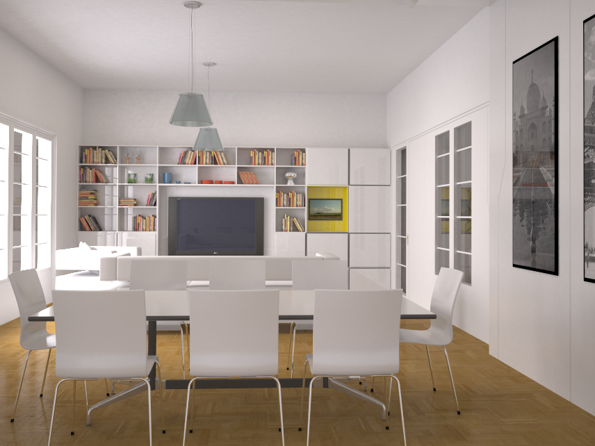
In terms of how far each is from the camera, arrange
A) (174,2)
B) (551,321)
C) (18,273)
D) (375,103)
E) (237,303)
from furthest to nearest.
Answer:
(375,103), (174,2), (551,321), (18,273), (237,303)

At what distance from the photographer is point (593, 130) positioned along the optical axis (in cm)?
407

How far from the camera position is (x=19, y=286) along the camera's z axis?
4101 mm

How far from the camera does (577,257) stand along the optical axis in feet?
14.2

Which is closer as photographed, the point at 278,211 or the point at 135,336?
the point at 135,336

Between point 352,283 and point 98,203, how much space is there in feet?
15.1

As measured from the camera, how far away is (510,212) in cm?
543

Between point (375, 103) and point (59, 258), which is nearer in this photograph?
point (59, 258)

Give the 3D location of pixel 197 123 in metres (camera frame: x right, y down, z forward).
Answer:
(-1.06, -1.06, 6.54)

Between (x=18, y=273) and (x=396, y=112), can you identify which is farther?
(x=396, y=112)

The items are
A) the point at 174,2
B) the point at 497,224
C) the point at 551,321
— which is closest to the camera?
the point at 551,321

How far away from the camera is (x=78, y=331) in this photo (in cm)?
323

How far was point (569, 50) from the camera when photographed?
4408mm

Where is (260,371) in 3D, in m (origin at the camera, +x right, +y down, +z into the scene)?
(-0.20, 0.79, 3.31)

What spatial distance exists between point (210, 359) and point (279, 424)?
2.57 feet

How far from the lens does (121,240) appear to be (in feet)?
34.2

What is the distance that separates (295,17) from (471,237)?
312 cm

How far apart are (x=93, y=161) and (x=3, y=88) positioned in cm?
325

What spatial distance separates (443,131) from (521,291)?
10.3 feet

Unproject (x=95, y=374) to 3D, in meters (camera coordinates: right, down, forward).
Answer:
(-1.06, 0.79, 3.24)

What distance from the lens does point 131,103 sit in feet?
35.3

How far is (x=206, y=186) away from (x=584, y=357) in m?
7.61

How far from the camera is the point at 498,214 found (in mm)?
5704
